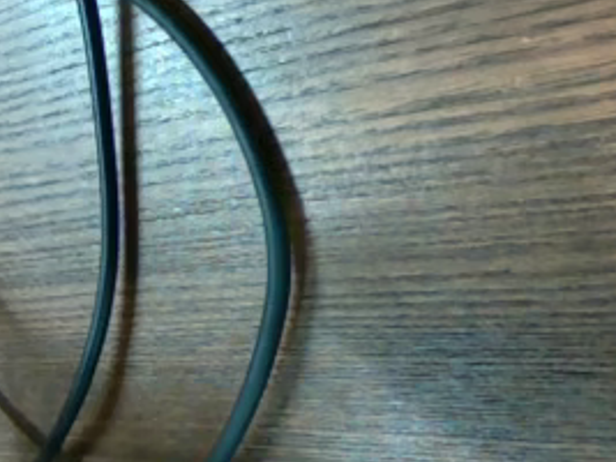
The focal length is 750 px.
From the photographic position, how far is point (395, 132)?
11.8cm

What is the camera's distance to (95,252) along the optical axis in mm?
153

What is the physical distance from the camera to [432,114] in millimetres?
114

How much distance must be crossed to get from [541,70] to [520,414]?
0.054m

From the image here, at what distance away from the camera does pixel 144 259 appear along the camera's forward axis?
0.483 feet

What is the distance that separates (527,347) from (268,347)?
4.5 centimetres

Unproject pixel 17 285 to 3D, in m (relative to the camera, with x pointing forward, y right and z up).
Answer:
(0.165, -0.064, -0.012)

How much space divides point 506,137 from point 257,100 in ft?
0.138

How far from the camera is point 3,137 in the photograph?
15.5 centimetres

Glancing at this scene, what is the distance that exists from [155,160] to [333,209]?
0.120ft

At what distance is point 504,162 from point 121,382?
9.3cm

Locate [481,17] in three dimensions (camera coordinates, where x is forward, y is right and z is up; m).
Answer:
(0.107, 0.025, 0.031)

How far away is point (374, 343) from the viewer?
130 millimetres

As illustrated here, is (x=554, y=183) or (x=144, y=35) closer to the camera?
(x=554, y=183)

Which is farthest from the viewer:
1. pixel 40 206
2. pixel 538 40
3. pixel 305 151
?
pixel 40 206

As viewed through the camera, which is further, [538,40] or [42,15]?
[42,15]

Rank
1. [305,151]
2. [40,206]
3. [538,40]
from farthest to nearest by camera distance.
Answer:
[40,206]
[305,151]
[538,40]

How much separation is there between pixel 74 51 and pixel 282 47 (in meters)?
0.045

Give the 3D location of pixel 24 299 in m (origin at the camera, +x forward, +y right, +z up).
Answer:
(0.165, -0.063, -0.015)

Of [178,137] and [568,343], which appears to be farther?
[178,137]

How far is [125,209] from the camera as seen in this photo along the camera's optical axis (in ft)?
0.478

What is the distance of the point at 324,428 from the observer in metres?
0.139

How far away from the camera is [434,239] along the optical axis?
12.0cm
